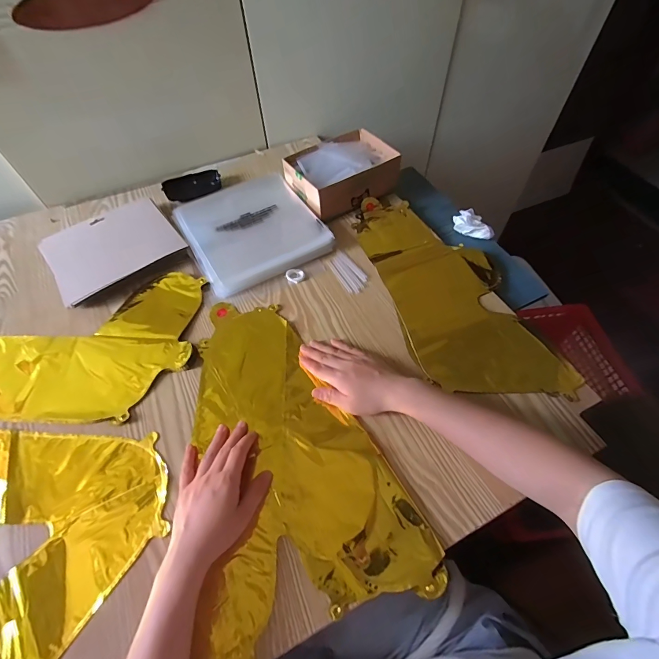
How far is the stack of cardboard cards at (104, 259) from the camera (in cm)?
59.4
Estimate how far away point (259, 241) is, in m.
0.60
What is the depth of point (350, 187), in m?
0.62
